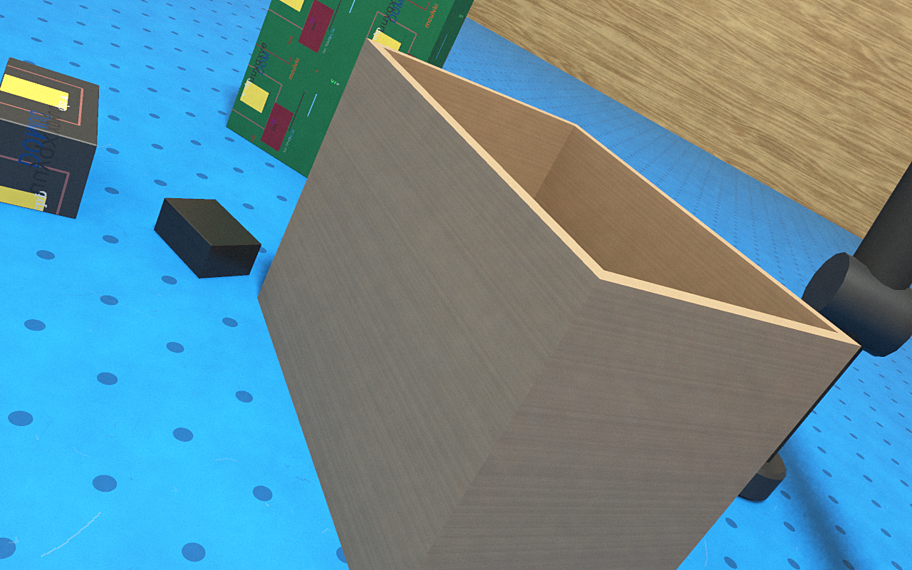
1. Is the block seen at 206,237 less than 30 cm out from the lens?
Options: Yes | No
No
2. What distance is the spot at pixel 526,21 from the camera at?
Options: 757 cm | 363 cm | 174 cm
363 cm
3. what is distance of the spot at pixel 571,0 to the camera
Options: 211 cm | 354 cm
354 cm
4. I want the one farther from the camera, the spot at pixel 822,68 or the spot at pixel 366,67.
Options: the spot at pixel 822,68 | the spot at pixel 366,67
the spot at pixel 822,68
